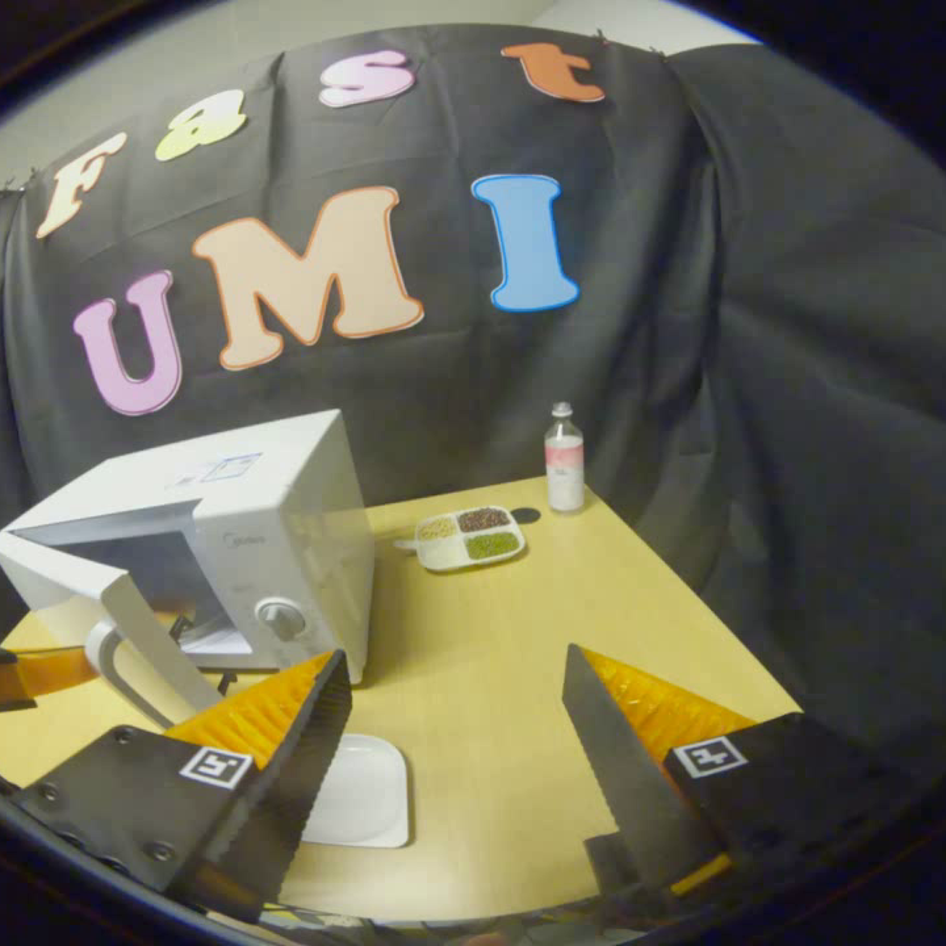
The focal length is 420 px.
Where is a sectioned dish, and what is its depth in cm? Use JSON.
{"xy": [469, 539], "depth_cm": 61.8}
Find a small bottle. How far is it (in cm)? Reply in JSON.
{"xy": [564, 459], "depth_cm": 60.2}
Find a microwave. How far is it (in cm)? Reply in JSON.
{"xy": [264, 499], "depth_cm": 28.7}
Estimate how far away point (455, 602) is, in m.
0.50
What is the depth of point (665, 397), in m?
0.73
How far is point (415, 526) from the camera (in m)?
0.69
